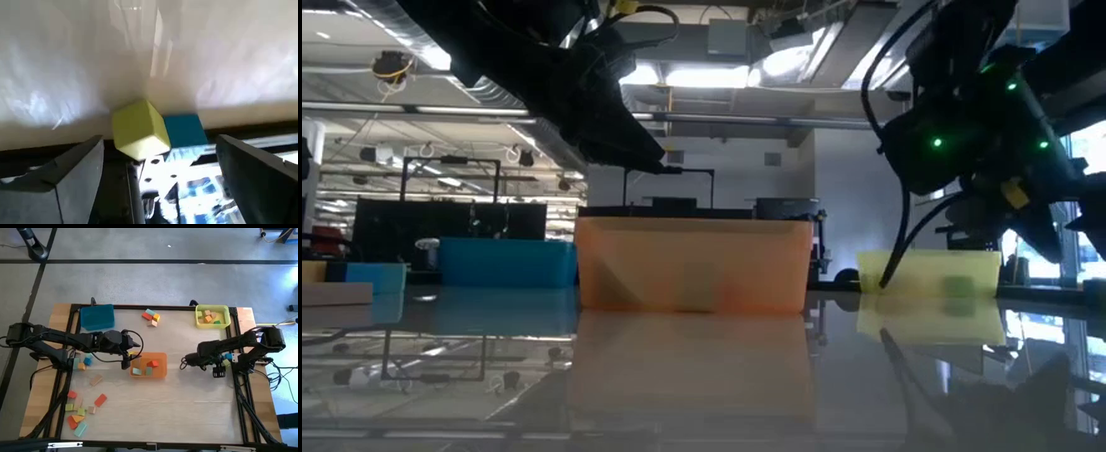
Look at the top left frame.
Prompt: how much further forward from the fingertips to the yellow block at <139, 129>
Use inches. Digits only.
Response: 1.0

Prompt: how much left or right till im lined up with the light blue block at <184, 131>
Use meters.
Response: 0.026 right

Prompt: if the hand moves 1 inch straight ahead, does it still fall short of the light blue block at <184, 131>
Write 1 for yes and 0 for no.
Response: 1

